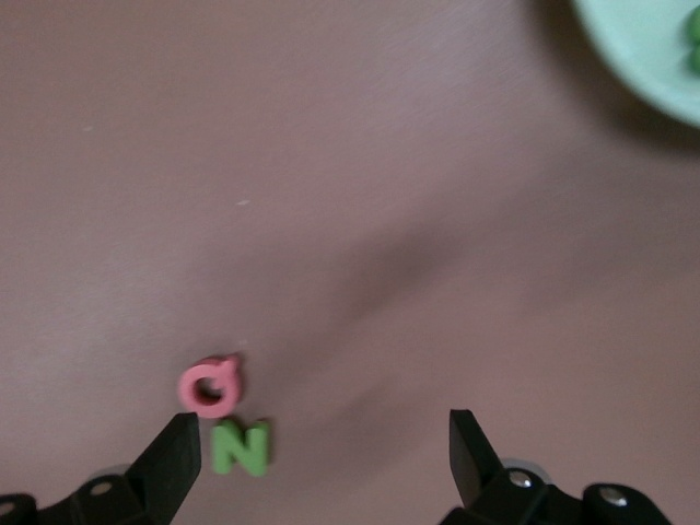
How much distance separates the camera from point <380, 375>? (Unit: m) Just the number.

0.24

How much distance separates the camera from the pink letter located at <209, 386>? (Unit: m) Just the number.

0.24

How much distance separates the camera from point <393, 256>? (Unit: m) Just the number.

0.23

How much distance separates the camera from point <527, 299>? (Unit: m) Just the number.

0.23

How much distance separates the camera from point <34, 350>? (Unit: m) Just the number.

0.24

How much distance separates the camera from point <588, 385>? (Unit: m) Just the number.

0.24

